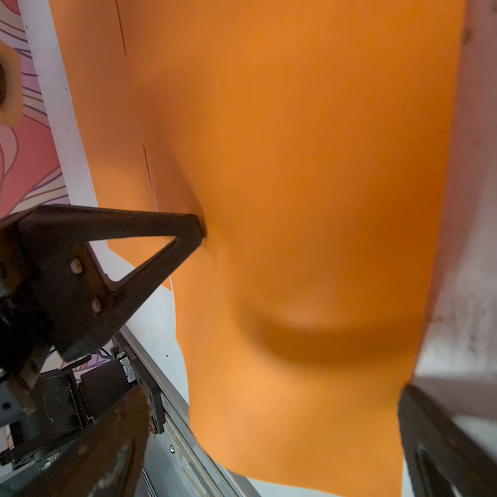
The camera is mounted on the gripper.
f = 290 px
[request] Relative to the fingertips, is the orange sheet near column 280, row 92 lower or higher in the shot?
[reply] higher
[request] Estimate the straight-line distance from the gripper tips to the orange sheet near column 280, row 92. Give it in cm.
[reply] 9.7 centimeters
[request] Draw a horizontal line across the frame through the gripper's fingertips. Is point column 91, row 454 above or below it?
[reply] below
